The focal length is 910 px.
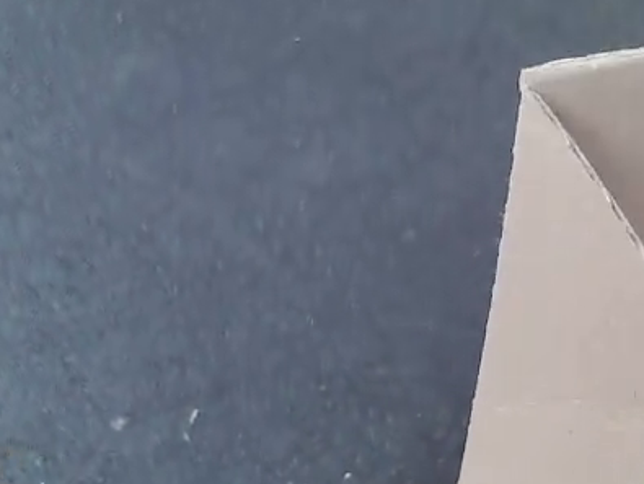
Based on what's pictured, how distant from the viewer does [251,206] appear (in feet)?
1.072

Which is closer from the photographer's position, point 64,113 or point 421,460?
point 421,460

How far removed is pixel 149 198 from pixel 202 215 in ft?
0.070

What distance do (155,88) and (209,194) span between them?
50 mm

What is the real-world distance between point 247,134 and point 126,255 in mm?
64

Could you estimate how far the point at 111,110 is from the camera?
33.5cm

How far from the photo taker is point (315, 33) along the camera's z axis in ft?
1.157

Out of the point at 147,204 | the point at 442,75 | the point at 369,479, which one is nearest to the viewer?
the point at 369,479

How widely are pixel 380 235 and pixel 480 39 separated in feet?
0.319

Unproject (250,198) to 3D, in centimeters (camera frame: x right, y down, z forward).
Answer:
(-2.6, -1.6, 32.8)

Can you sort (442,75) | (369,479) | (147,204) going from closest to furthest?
(369,479)
(147,204)
(442,75)

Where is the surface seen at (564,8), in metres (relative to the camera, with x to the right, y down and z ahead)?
(0.105, -0.102, 0.368)

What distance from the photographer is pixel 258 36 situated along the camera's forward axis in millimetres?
350

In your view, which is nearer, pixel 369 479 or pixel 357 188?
pixel 369 479

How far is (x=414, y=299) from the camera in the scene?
0.320m

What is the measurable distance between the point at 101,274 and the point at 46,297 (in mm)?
22

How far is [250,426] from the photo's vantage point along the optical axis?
301 mm

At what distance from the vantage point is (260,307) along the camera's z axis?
31.5cm

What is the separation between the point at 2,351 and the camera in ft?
0.990

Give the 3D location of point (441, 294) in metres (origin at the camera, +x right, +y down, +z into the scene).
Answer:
(0.043, 0.019, 0.322)

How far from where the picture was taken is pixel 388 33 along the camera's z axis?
355mm

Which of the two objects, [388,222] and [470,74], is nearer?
[388,222]

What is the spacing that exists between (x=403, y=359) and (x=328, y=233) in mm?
53
